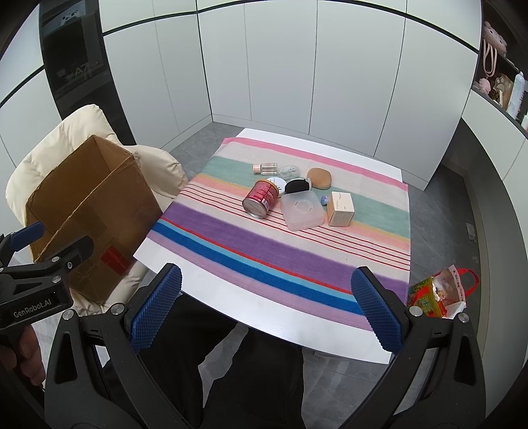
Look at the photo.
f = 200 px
1. Find the true width of the red can. I need it in m. Roughly is fine.
0.06
2. Tell me how far it is between the striped cloth near (264, 244) and the beige carton near (340, 209). I need it in m. Roughly is fine.
0.16
